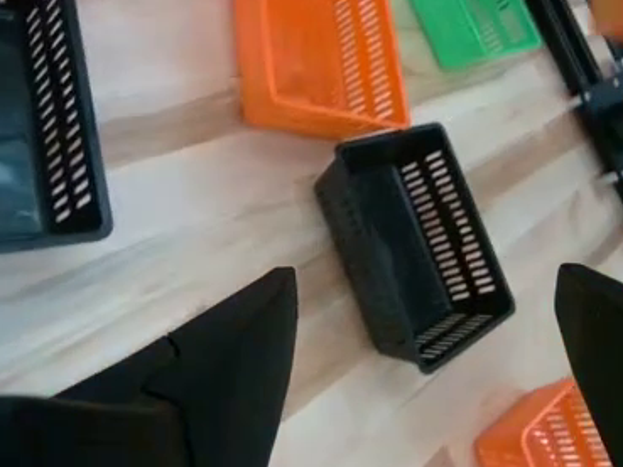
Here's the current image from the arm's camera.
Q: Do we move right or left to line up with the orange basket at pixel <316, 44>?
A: Left, no doubt.
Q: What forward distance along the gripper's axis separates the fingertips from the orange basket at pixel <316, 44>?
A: 356 millimeters ahead.
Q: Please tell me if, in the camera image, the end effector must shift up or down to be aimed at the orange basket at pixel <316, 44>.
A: Head up to aim at the orange basket at pixel <316, 44>.
